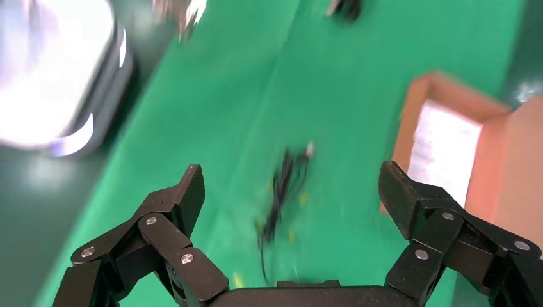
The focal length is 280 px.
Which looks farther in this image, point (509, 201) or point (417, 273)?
point (509, 201)

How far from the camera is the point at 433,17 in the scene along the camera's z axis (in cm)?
47.1

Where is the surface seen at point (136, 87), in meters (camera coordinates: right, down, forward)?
(-0.177, -0.089, 0.359)

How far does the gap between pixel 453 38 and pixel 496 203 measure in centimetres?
28.7

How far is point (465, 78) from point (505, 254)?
1.698 feet

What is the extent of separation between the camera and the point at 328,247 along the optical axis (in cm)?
42.6

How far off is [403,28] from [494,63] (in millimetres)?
209

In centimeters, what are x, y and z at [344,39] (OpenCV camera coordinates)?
(11.1, -18.1, 43.1)

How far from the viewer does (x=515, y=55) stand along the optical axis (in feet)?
1.728

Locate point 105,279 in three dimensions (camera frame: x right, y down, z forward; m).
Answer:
(-0.050, 0.037, 0.083)

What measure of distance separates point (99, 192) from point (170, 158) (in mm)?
96

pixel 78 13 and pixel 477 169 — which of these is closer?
pixel 78 13

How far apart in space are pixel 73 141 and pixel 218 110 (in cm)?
18.0

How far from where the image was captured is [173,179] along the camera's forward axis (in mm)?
374

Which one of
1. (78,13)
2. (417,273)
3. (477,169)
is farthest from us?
(477,169)

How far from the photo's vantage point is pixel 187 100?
1.231 feet

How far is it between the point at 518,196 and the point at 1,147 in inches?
28.27

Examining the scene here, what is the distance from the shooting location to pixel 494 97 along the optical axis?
1.686ft

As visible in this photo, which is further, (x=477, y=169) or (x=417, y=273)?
(x=477, y=169)

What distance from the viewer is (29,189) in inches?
12.93

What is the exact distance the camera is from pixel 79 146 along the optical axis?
340 mm

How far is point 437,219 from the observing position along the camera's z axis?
9.7cm

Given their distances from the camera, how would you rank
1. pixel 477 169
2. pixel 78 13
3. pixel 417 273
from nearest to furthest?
pixel 417 273 → pixel 78 13 → pixel 477 169
